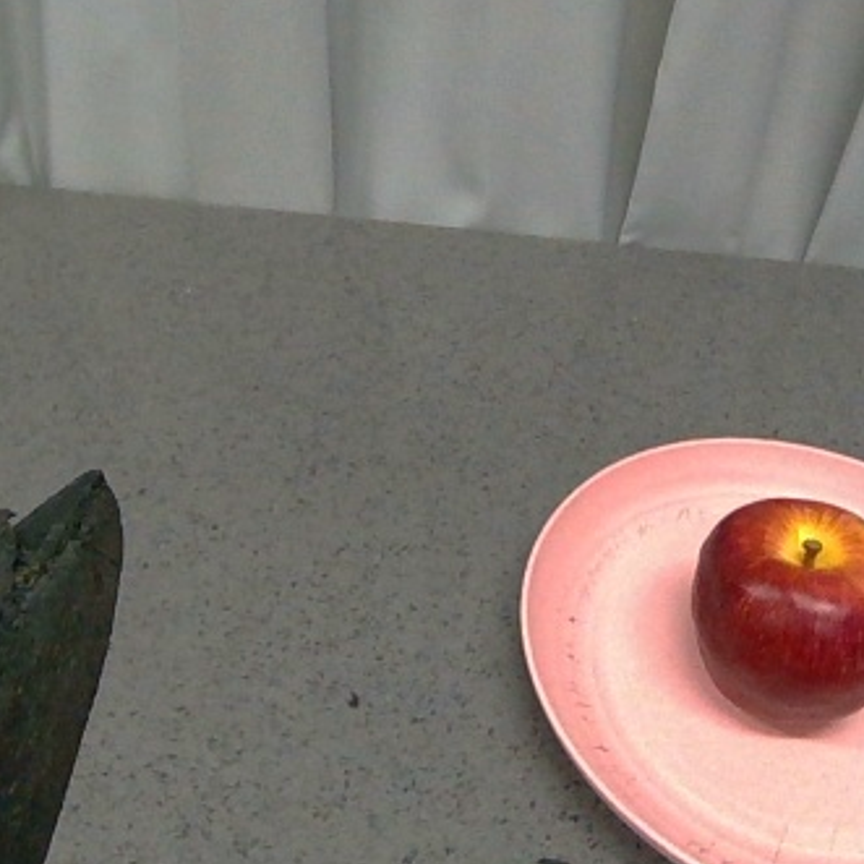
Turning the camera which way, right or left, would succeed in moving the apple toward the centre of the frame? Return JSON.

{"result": "right"}

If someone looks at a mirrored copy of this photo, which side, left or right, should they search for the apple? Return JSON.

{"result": "left"}

